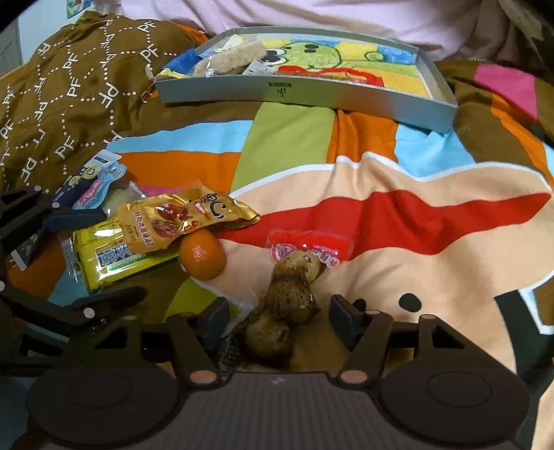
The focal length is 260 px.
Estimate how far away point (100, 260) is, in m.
0.159
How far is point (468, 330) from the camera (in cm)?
10.2
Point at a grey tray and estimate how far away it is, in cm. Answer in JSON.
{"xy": [433, 113], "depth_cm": 19.3}
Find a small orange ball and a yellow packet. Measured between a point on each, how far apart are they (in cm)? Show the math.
Small orange ball: pixel (200, 250), depth: about 16.6 cm
Yellow packet: pixel (106, 261), depth: about 16.1 cm
Offset in the image plane: about 7.8 cm
Depth offset = 16.6 - 16.1 = 0.5 cm
Straight-line distance = sqrt(offset in the image plane^2 + depth offset^2) = sqrt(7.8^2 + 0.5^2) = 7.8 cm
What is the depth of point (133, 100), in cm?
28.2
